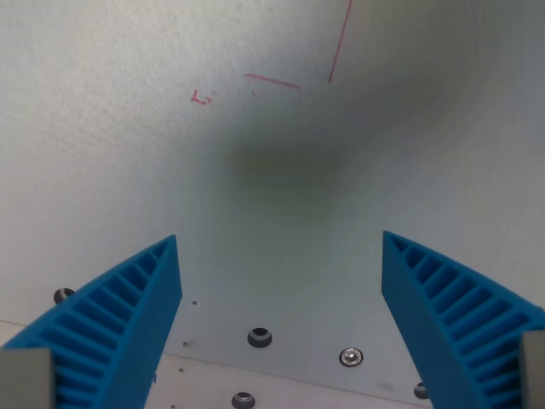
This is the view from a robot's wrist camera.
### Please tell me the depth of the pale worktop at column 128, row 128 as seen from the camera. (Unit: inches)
12.4

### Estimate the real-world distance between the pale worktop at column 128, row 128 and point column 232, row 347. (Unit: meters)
0.177

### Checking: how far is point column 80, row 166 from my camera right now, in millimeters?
325

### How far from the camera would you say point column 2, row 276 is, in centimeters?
36.0

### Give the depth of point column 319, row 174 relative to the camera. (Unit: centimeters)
32.6

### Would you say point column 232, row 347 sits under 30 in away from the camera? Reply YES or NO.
YES

